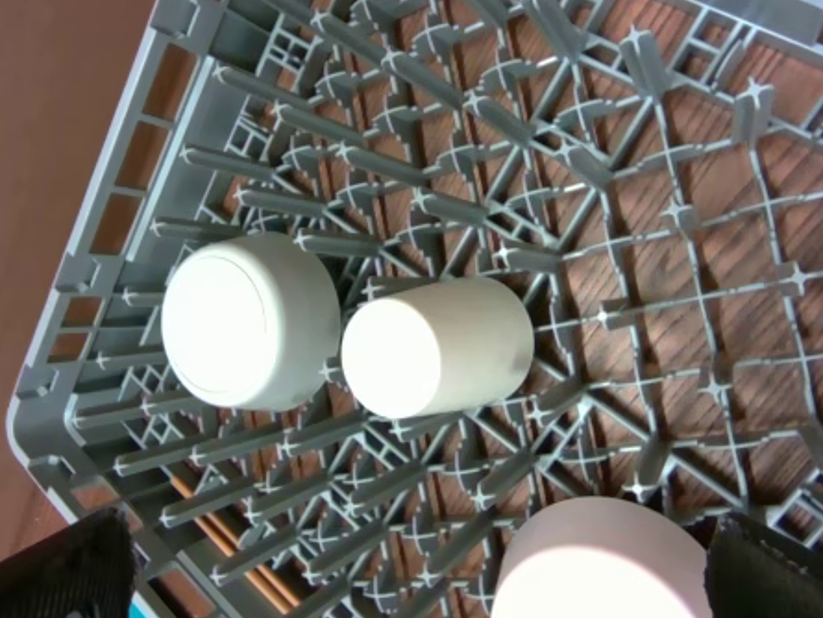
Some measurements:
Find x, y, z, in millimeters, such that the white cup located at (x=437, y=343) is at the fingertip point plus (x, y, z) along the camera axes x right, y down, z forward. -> (9, -26, 174)
